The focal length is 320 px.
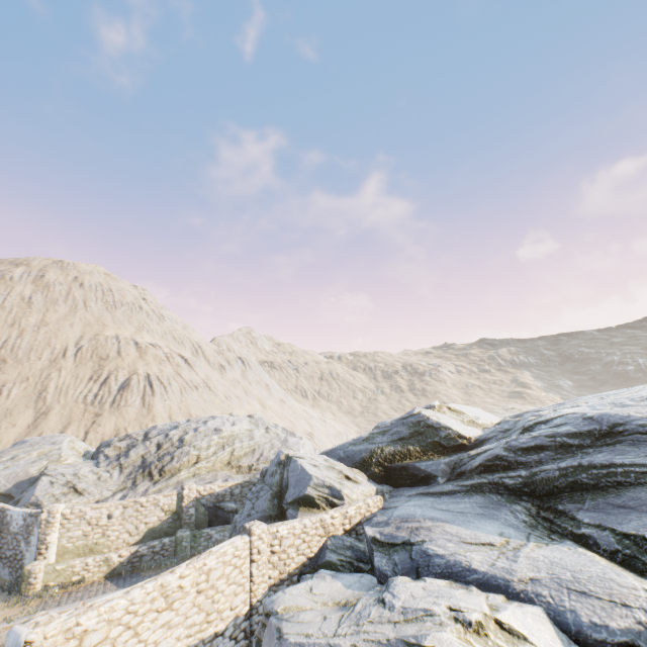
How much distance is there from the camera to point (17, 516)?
16.0 m

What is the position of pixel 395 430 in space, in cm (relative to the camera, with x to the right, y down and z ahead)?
(421, 622, 1886)

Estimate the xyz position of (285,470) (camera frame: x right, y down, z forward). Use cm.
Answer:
(-195, 755, 1661)

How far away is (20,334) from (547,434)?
77.7 m

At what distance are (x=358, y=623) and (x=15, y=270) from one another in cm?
10007

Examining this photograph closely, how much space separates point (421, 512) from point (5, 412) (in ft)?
185

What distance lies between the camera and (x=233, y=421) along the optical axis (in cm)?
3030

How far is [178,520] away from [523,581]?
16.9 metres

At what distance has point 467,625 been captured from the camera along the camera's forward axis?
18.4 feet

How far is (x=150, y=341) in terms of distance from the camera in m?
72.7

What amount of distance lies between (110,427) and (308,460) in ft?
133

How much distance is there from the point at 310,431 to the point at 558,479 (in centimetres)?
7125

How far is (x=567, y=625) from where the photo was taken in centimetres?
609

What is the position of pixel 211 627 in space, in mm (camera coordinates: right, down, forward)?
(-3248, 8833, 9406)

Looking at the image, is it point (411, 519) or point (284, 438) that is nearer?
point (411, 519)

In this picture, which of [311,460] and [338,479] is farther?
[311,460]

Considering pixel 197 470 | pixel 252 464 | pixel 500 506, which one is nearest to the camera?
pixel 500 506

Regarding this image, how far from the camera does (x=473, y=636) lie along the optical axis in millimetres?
5535

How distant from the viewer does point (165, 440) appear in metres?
26.3

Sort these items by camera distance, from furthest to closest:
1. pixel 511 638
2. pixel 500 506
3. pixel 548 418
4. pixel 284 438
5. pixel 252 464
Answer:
1. pixel 284 438
2. pixel 252 464
3. pixel 548 418
4. pixel 500 506
5. pixel 511 638

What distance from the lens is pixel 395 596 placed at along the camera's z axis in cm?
691

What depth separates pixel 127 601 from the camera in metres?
7.87
